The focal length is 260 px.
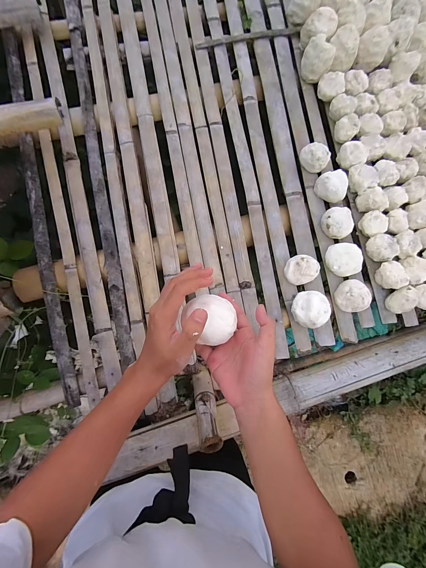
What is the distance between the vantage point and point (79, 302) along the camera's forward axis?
0.637 m

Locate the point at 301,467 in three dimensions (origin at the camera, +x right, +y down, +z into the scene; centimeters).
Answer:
(10.9, 22.7, 32.5)

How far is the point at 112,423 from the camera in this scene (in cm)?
32.1

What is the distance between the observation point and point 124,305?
650 mm

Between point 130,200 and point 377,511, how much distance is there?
1516 millimetres

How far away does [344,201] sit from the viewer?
2.386ft

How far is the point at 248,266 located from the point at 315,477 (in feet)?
3.389

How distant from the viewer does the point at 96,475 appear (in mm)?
313

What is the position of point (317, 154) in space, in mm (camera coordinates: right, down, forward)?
(270, -336, 682)

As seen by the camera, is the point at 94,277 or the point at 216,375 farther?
the point at 94,277

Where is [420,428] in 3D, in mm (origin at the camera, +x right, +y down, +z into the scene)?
(911, 635, 1156)

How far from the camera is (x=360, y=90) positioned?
0.723 metres

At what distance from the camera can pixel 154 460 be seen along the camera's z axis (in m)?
0.556

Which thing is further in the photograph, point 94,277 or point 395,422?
point 395,422

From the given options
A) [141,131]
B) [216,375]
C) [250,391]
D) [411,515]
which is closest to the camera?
[250,391]

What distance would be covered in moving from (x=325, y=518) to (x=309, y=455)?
0.983 meters

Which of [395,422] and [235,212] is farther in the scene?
[395,422]

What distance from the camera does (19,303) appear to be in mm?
647

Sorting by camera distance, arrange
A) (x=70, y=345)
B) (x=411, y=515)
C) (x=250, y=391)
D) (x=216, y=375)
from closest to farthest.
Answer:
(x=250, y=391), (x=216, y=375), (x=70, y=345), (x=411, y=515)

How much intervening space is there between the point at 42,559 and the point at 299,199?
0.798 meters

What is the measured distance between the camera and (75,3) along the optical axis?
2.482 ft

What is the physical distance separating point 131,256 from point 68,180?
262mm

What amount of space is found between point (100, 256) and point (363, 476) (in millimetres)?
1360
